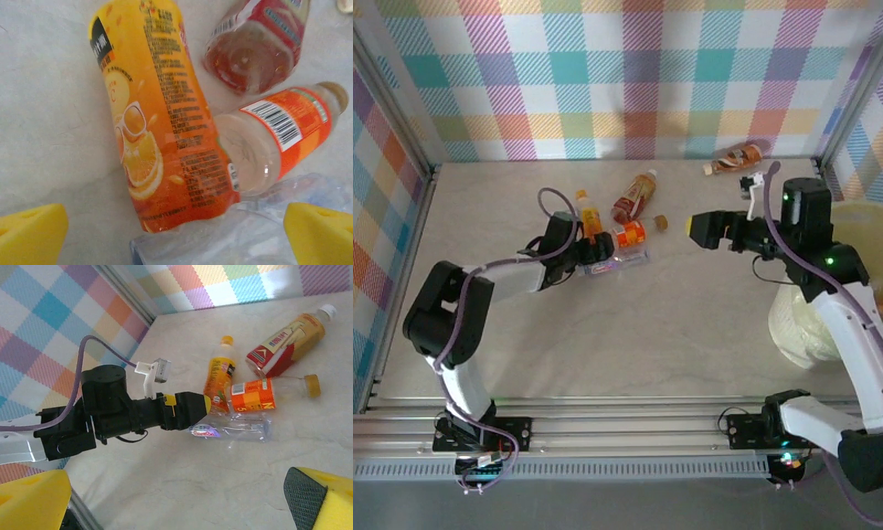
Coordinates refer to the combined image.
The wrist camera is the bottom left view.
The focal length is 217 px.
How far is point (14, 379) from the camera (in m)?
0.655
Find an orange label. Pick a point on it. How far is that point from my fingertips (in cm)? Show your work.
Where the fingertips would meet: at (177, 480), depth ≈ 9.3 cm
Orange label: at (254, 394), depth ≈ 40.1 cm
Ahead = object depth - fingertip depth = 40.1 - 9.3 = 30.8 cm
Right of the fingertips ≈ 14.7 cm
Down from the fingertips ≈ -4.1 cm
Total distance = √(ahead² + right² + down²) = √(30.8² + 14.7² + (-4.1)²) = 34.4 cm
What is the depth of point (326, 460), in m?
0.334
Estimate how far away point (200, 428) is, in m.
0.436
